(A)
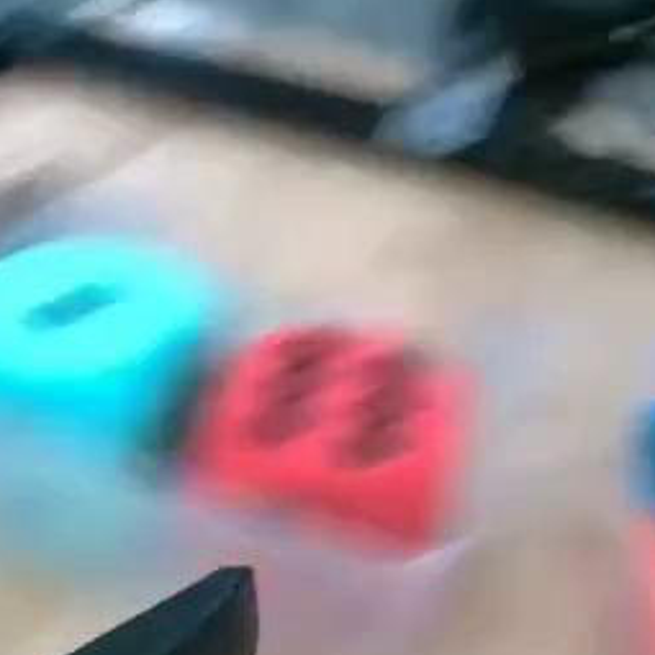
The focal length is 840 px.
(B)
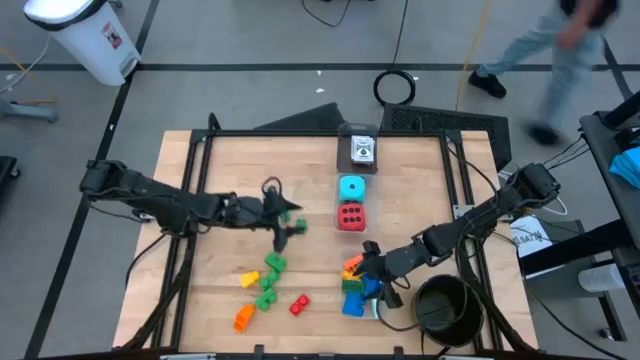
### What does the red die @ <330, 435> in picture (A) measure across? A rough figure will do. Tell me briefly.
Just about 8 cm.

